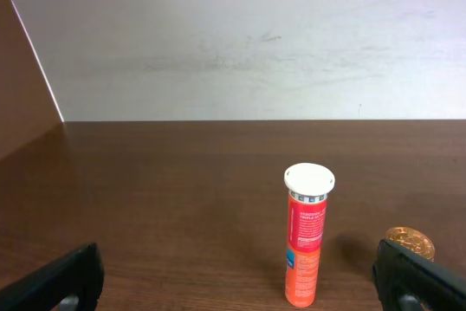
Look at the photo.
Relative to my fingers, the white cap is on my right.
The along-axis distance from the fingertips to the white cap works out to 8.9cm.
